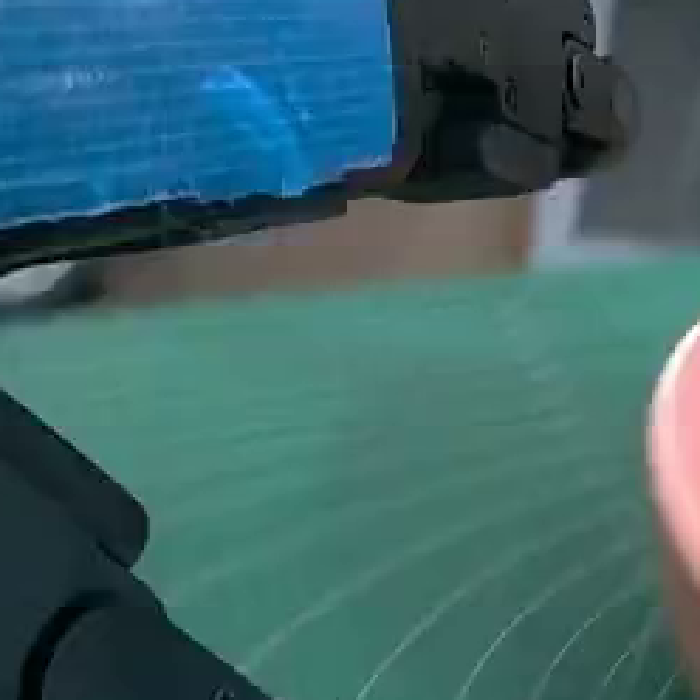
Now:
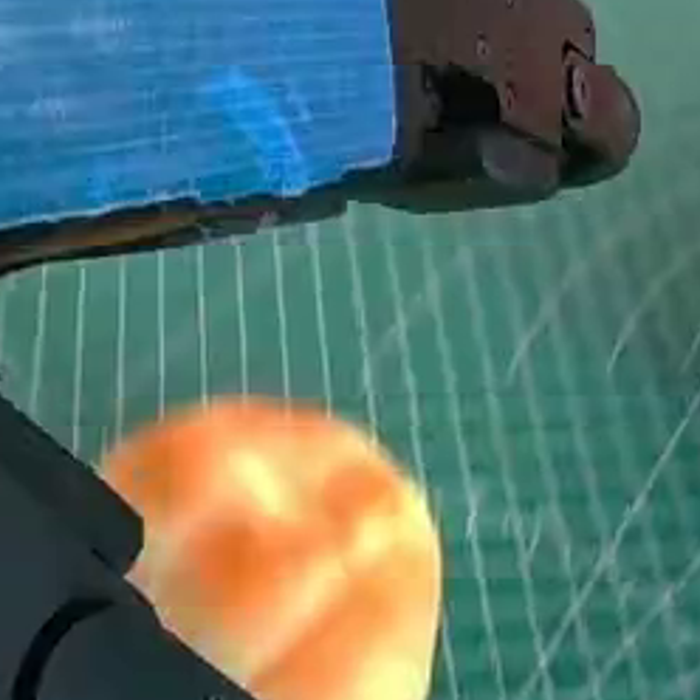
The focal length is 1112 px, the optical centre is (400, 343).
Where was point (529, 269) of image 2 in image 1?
[439, 672]
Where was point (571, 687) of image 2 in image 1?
out of view
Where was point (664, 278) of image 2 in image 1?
[554, 667]
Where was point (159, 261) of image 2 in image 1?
out of view
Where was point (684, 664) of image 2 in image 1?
out of view
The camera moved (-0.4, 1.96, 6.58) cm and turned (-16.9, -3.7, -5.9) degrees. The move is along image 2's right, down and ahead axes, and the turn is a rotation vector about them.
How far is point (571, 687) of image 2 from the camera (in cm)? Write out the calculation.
Match in image 1: out of view, so can't triangulate
Depth ≈ 22.7 cm
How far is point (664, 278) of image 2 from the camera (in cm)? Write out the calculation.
Match in image 1: (554, 667)
Lens distortion: small
With the camera's turn undone = (554, 667) rotated by (16.9, 3.7, 5.9) degrees = (604, 349)
Parallax in y = 349 − 278 = 71 px
Pixels from centre = 349 − 343 = 6 px
Depth = (focal length × move down − pixels from centre × move ahead) / parallax = (1112 × 1.96 − 6 × 6.58) / 71 = (2179.52 − 39.48) / 71 = 2140.04 / 71 = 30.1 cm
